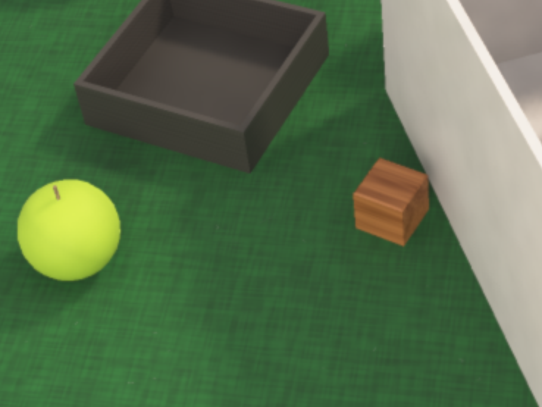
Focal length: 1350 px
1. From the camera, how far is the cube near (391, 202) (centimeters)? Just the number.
79
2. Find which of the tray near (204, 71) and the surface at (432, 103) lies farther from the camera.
tray near (204, 71)
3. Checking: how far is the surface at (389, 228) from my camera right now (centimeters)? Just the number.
80
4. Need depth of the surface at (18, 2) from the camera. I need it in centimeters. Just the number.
100
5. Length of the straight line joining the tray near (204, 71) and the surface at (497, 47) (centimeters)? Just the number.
20
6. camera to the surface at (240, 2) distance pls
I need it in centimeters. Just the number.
93
